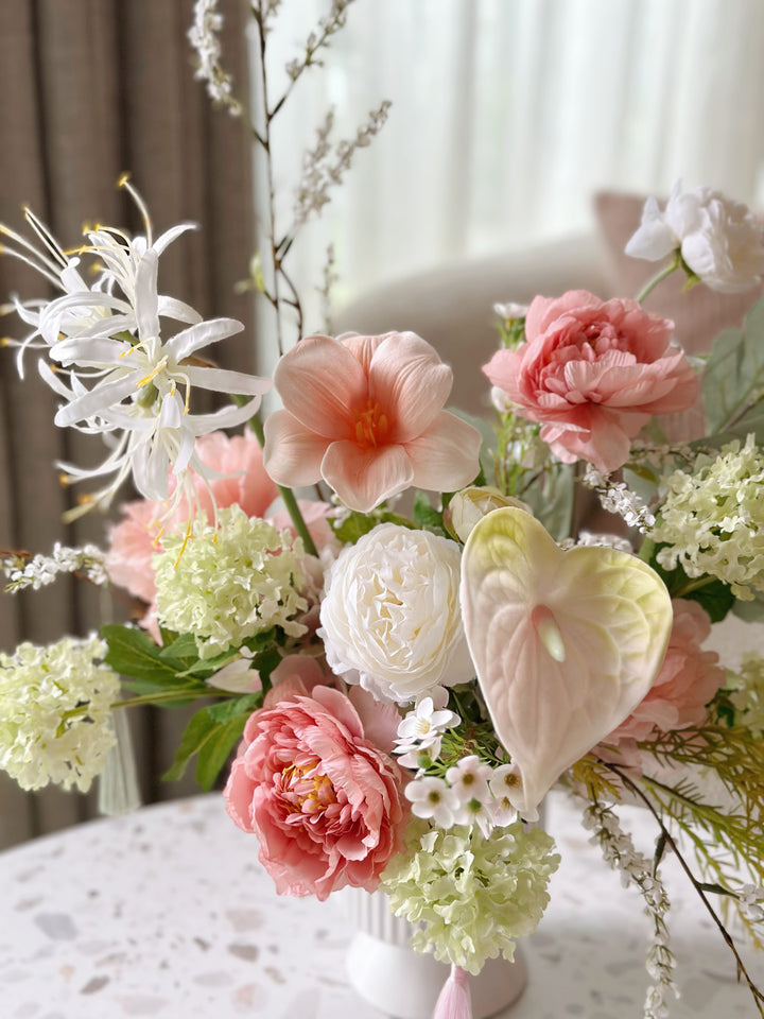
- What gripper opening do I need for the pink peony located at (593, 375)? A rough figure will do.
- ~4 inches
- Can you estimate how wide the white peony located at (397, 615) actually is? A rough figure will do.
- ~3 inches
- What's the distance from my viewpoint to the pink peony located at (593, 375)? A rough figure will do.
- ~32 inches
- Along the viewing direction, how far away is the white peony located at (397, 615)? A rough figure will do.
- ~30 inches
